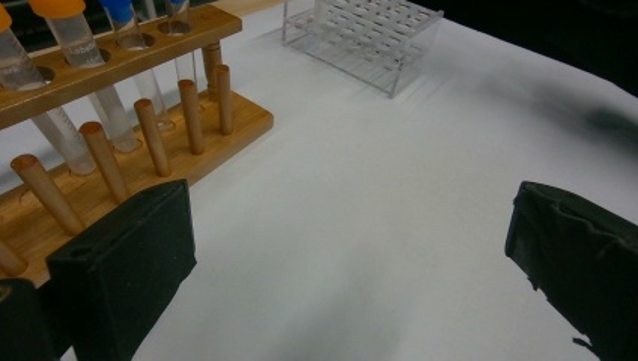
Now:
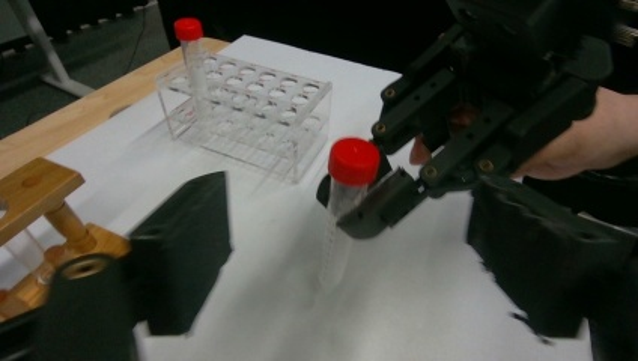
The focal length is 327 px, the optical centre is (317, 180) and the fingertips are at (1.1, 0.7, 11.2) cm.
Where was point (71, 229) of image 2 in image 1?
[215, 73]
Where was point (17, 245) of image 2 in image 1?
[183, 63]
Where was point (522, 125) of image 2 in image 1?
out of view
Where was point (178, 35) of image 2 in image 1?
out of view
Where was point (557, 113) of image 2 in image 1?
out of view
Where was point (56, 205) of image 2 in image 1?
[215, 43]
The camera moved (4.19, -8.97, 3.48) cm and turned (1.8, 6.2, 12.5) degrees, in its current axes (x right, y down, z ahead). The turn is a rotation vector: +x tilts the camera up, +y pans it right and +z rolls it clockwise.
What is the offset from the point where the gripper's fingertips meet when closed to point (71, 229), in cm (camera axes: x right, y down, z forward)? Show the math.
Same point in image 1: (215, 73)
Lens distortion: small
Without the rotation = (215, 73) rotated by (-1.8, -6.2, -12.5) degrees = (155, 109)
Disparity in y = 109 - 229 = -120 px
Pixels from centre = 109 - 180 = -71 px
Depth = (focal length * move down - pixels from centre * move ahead) / disparity = (327 * (-8.97) - (-71) * 3.48) / (-120) = (-2933.19 - (-247.08)) / (-120) = -2686.11 / (-120) = 22.4 cm
Right of the camera ≈ -17.1 cm
Down from the camera ≈ 3.4 cm
From the fingertips = (right, down, depth) - fingertips = (-17.1, 3.4, 22.4) - (1.1, 0.7, 11.2) = (-18.2, 2.7, 11.2) cm
Would the fingertips close on that exact spot? no
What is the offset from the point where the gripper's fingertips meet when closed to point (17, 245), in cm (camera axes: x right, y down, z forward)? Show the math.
Same point in image 1: (183, 63)
Lens distortion: small
Without the rotation = (183, 63) rotated by (-1.8, -6.2, -12.5) degrees = (119, 105)
Disparity in y = 105 - 245 = -140 px
Pixels from centre = 105 - 180 = -75 px
Depth = (focal length * move down - pixels from centre * move ahead) / disparity = (327 * (-8.97) - (-75) * 3.48) / (-140) = (-2933.19 - (-261)) / (-140) = -2672.19 / (-140) = 19.1 cm
Right of the camera ≈ -17.7 cm
Down from the camera ≈ 3.9 cm
From the fingertips = (right, down, depth) - fingertips = (-17.7, 3.9, 19.1) - (1.1, 0.7, 11.2) = (-18.8, 3.2, 7.9) cm
Would the fingertips close on that exact spot? no
